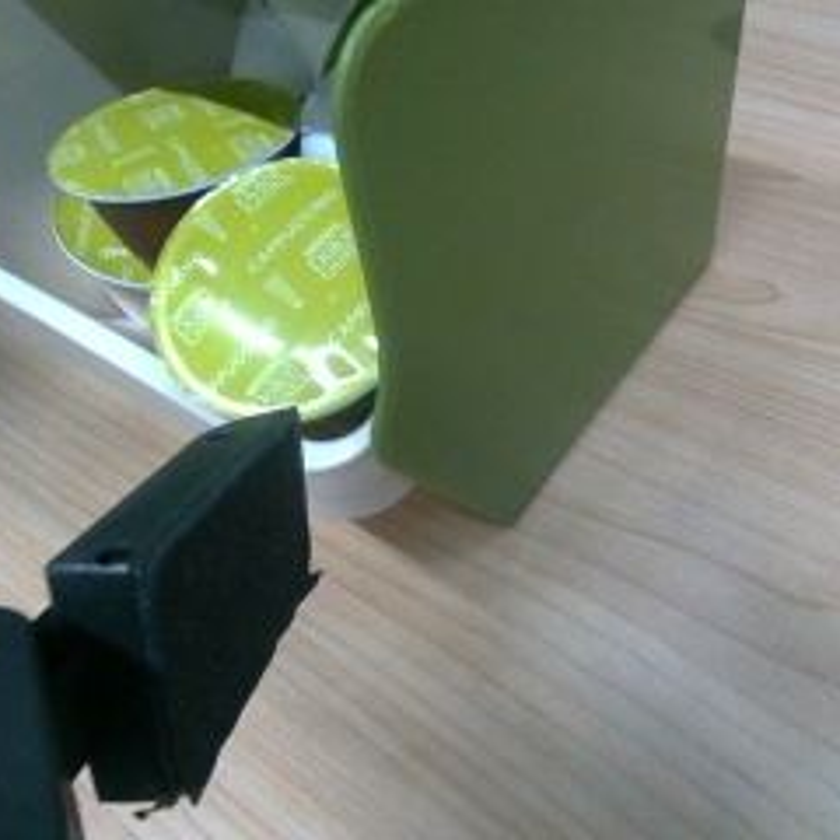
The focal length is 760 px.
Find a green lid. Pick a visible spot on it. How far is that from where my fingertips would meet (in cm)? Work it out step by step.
Where the fingertips would meet: at (587, 463), depth: about 11.2 cm
Green lid: at (187, 131), depth: about 15.8 cm
Forward = object depth - fingertip depth = 15.8 - 11.2 = 4.6 cm
Right of the fingertips: about -8.0 cm
Down from the fingertips: about -6.7 cm
Distance = sqrt(forward^2 + right^2 + down^2) = sqrt(4.6^2 + (-8.0)^2 + (-6.7)^2) = 11.4 cm
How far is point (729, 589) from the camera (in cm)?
17.8
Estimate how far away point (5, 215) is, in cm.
18.3
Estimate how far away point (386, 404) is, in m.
0.123
